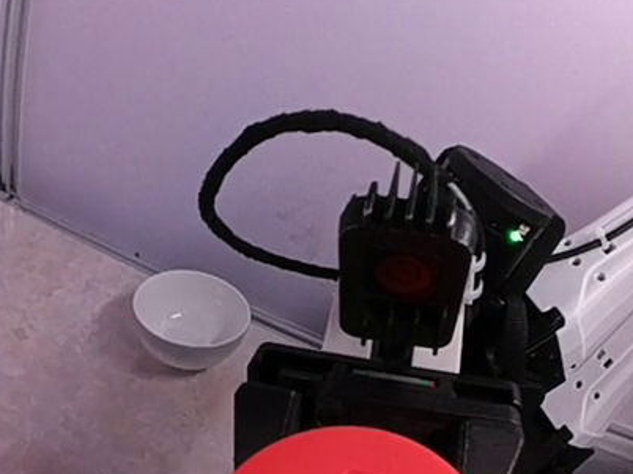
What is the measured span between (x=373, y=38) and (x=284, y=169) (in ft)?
0.609

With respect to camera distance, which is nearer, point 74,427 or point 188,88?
point 74,427

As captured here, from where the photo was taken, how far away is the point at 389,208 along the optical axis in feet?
0.452

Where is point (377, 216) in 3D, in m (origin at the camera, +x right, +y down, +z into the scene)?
(0.015, -0.005, 0.139)

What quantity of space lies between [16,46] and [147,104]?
232mm

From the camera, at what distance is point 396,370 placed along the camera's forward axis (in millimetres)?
190

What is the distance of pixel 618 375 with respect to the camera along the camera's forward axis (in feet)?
1.268

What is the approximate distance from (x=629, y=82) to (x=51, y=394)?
644 millimetres

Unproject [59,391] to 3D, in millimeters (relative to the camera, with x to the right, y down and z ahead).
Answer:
(-248, 144, 480)

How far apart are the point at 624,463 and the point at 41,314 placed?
72.2 centimetres

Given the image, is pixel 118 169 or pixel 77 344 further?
pixel 118 169

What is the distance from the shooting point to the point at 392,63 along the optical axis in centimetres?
55.9

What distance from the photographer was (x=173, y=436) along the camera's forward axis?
0.478 m

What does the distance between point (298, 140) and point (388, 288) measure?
0.494 metres

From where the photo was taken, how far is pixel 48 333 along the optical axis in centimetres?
53.6

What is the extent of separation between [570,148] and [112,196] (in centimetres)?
58.6

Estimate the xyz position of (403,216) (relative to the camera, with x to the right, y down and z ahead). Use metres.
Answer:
(0.022, -0.005, 0.138)

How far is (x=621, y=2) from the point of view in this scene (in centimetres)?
45.8

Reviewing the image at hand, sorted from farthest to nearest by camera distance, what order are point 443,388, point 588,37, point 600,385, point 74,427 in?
point 588,37 > point 74,427 > point 600,385 > point 443,388

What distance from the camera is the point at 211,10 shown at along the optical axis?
1.940 feet

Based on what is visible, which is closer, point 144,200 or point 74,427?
point 74,427

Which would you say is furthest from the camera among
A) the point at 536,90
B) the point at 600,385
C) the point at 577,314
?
the point at 536,90

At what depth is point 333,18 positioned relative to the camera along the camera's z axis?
55.6 cm
